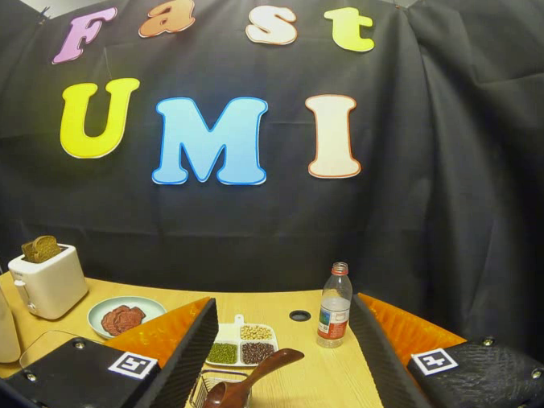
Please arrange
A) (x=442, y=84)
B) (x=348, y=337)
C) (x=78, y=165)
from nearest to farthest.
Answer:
(x=348, y=337)
(x=442, y=84)
(x=78, y=165)

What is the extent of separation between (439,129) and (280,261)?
2.257 ft

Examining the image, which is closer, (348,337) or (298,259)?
(348,337)

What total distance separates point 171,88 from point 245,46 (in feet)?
0.985

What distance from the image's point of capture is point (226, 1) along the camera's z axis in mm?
711

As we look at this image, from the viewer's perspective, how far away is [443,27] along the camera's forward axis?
57.8 cm

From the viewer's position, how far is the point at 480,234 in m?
0.494

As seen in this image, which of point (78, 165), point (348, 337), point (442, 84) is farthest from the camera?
point (78, 165)

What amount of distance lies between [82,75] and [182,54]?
1.403 feet

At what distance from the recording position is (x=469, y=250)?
51.0 centimetres

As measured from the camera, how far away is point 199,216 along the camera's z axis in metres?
0.768

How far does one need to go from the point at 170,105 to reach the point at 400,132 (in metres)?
0.751

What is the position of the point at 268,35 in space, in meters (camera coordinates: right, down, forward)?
(-0.020, -0.681, 0.738)

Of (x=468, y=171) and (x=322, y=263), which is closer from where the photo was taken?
(x=468, y=171)

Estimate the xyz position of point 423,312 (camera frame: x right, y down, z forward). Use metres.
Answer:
(0.471, 0.397, 0.646)

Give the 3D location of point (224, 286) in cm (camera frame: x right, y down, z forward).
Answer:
(-15.4, 30.6, 79.3)

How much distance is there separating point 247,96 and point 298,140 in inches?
8.92

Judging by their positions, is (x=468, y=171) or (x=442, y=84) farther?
(x=442, y=84)

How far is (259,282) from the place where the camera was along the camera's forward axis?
798mm

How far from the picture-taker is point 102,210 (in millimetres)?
741

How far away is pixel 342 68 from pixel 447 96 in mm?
382

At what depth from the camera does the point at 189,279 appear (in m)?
0.785

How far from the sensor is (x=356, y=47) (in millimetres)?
763
